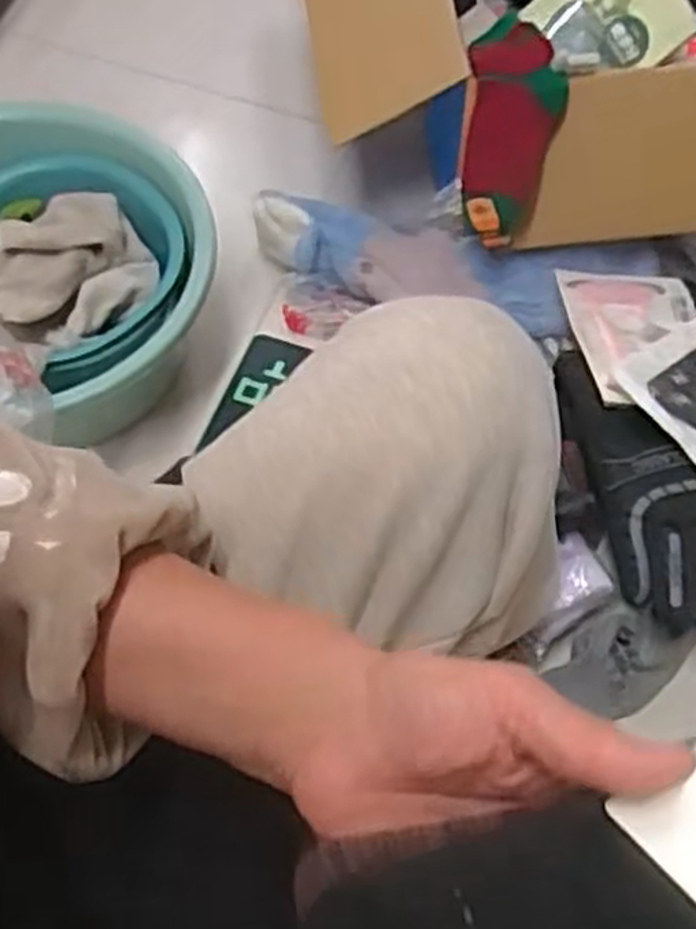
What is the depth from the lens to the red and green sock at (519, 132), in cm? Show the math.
Edge pixels: (518, 15), (500, 249)
Physical span across the line of sight ≈ 21.1 cm
Apparent span = √((518 − 500)² + (249 − 15)²) = 235 px
Focal length ≈ 990 px
Depth = focal length × physical span / apparent span = 990 × 21.1 / 235 = 88.9 cm
